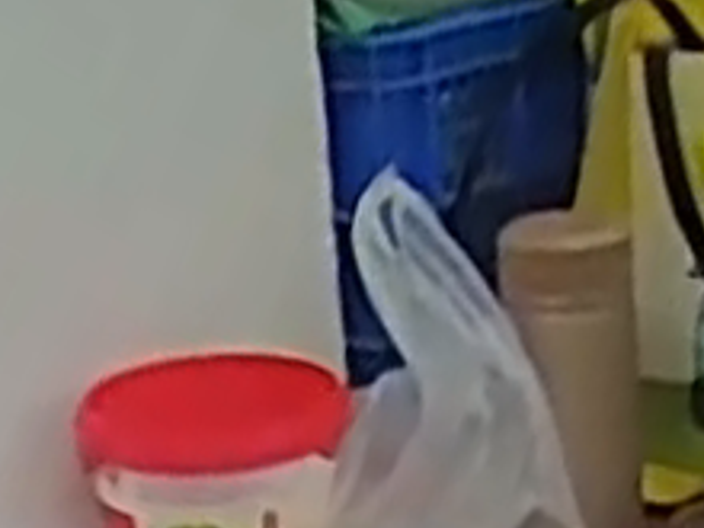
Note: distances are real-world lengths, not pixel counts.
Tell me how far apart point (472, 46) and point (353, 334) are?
0.201 m

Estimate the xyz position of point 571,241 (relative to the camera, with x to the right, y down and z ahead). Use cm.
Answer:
(11.0, -1.1, 111.0)

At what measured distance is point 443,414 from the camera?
1.012 meters

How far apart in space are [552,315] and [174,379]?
194 millimetres

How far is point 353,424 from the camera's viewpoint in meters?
1.082

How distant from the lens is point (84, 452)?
3.534ft

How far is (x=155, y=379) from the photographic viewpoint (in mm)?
1099

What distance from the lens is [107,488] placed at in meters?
1.069

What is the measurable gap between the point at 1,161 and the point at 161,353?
0.644ft

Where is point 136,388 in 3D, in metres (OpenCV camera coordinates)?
(-0.109, 0.063, 1.088)

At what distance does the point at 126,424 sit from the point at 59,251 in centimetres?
9.5

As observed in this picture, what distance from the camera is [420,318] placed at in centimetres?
105.5

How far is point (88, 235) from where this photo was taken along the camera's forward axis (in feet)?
3.545

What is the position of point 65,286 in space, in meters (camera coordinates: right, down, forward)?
(-0.145, 0.011, 1.093)

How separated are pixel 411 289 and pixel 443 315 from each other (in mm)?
20

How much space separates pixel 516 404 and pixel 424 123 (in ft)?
1.221

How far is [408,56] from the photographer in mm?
1326

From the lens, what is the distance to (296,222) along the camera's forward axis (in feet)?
3.997
